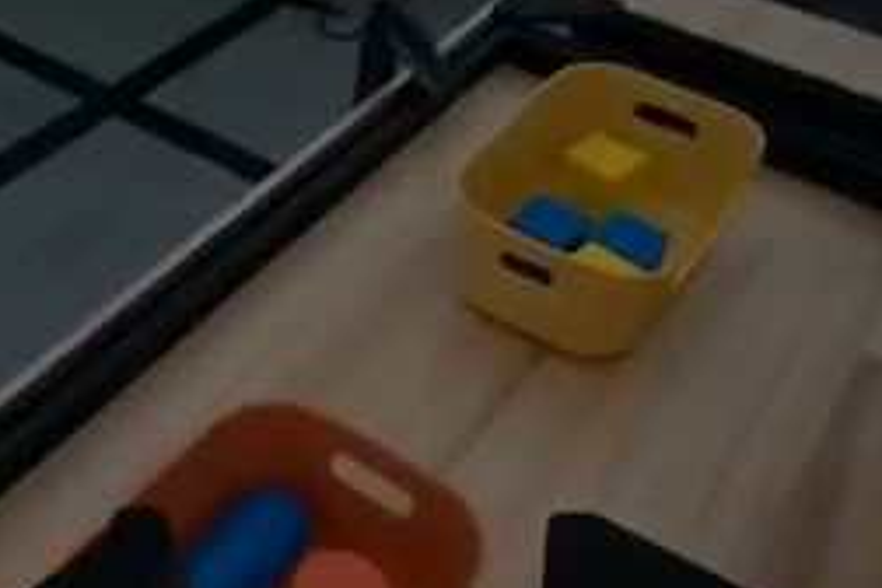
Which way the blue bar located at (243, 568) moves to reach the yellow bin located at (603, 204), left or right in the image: right.
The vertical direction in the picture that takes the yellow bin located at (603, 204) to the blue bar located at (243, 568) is down.
